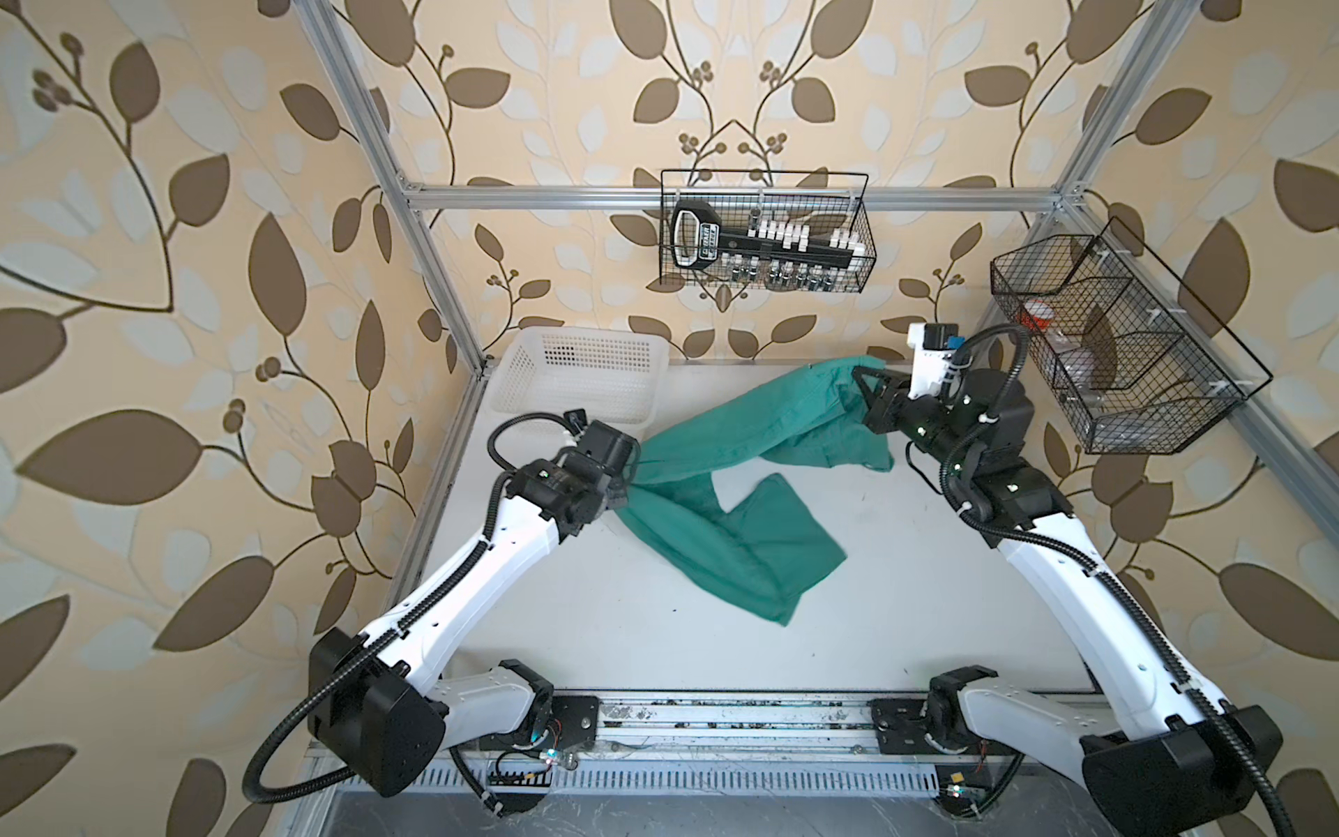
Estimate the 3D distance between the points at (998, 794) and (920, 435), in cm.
51.9
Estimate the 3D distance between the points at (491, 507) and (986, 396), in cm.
50.5
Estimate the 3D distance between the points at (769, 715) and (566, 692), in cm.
31.1
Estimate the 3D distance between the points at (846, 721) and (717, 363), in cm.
78.3
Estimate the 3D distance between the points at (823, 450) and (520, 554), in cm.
54.1
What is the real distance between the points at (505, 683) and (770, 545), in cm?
49.1
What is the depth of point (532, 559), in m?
0.508
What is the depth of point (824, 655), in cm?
82.6
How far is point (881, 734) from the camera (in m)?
0.743
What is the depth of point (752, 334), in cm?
120.6
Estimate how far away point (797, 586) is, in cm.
87.9
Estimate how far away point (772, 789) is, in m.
0.709
